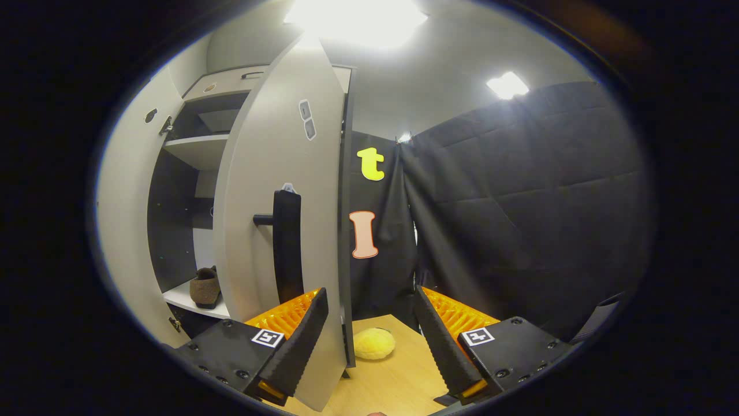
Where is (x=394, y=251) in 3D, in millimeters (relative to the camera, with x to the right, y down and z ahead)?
(147, 279, 1136)

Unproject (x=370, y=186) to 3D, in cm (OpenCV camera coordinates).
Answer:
(-0.2, -18.6, 117.7)

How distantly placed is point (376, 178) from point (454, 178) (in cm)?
50.8

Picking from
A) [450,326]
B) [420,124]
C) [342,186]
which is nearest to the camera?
[450,326]

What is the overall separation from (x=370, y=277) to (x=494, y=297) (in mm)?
732

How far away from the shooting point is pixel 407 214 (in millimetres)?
1214

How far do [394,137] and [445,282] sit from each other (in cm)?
131.2

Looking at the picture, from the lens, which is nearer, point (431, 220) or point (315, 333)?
point (315, 333)

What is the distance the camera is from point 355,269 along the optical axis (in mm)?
1017

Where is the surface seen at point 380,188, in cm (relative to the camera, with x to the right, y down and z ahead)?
(6.3, -18.3, 121.3)

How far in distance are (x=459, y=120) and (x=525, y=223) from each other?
2.715 ft

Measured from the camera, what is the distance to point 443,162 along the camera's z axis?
106.0cm

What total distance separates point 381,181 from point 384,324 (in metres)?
0.981

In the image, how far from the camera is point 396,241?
1157mm

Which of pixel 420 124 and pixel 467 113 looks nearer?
pixel 467 113

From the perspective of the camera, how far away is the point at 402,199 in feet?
4.089

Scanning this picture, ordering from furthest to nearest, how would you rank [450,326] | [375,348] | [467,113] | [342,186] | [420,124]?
1. [420,124]
2. [467,113]
3. [375,348]
4. [342,186]
5. [450,326]

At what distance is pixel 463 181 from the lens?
939 millimetres

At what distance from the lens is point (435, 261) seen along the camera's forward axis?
1015 millimetres

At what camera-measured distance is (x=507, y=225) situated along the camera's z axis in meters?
0.709

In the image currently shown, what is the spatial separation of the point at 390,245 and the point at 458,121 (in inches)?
40.78

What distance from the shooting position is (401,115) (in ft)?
4.552

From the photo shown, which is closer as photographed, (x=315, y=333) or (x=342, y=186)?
(x=315, y=333)
